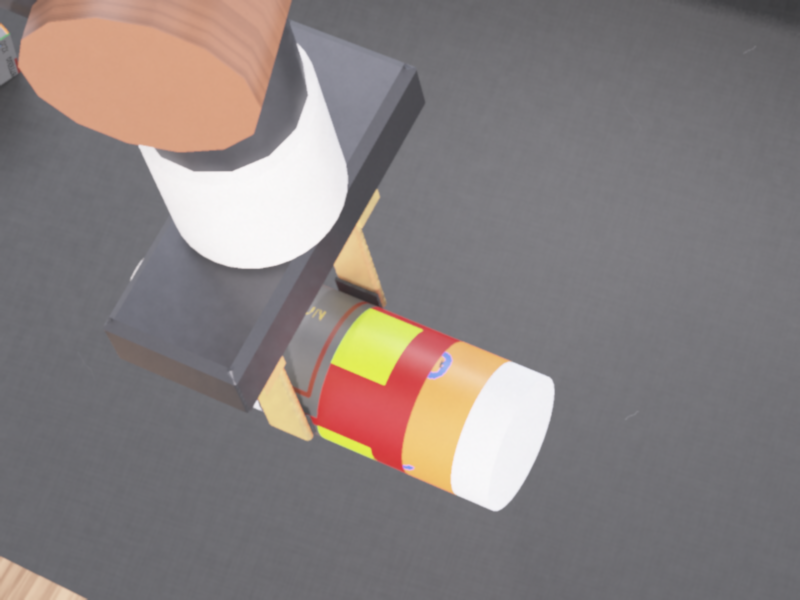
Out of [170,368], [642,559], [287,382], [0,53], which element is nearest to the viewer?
[170,368]

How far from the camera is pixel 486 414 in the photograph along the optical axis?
1.001 m

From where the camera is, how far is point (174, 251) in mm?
922

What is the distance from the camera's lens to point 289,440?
130.1 cm

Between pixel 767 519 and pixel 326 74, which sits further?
pixel 767 519

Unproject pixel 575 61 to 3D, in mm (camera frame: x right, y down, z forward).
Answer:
(87, -118, 1386)

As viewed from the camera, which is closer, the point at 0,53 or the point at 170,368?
the point at 170,368

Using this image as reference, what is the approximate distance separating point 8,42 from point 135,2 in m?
0.613

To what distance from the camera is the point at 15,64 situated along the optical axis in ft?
4.537

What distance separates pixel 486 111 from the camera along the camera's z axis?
4.510 feet

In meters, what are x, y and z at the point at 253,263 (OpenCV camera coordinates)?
(-0.047, -0.012, 0.909)

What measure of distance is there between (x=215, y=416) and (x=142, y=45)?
0.551 m

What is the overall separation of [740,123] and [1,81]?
0.364 m

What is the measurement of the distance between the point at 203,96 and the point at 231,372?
13.7cm

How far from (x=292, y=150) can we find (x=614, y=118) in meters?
0.529

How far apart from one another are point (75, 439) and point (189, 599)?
97mm

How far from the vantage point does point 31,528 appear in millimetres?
1285

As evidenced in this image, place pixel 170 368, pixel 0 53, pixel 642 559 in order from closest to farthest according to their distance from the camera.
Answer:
pixel 170 368 < pixel 642 559 < pixel 0 53

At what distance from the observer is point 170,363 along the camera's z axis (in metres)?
0.914

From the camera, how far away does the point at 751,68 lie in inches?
54.37

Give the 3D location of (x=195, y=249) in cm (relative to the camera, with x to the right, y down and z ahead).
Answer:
(-6.7, -1.7, 91.7)

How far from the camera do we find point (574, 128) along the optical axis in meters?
1.369

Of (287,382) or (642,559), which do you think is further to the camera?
(642,559)
